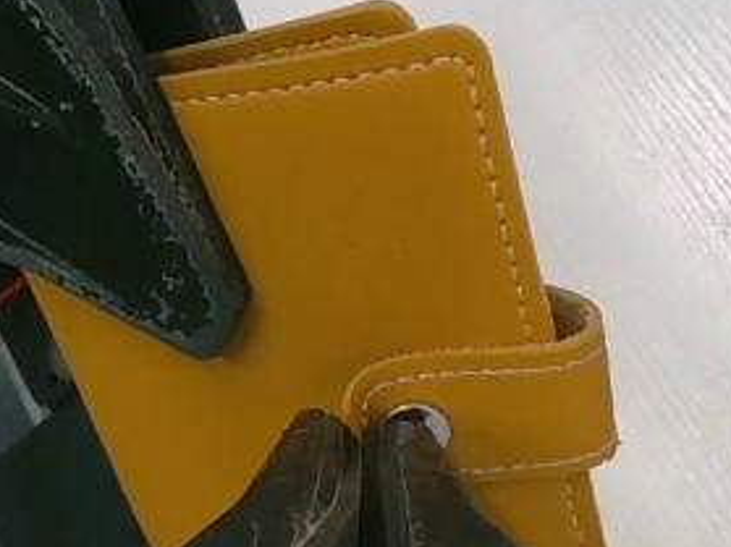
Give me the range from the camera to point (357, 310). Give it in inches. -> Its depth is about 5.8 in.
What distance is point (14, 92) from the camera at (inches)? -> The depth is 5.5 in.
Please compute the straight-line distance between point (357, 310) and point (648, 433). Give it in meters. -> About 0.316 m.
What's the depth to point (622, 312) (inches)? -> 17.7 in from the camera.
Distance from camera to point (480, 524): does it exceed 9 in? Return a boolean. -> False
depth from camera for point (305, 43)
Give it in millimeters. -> 138 mm, roughly.
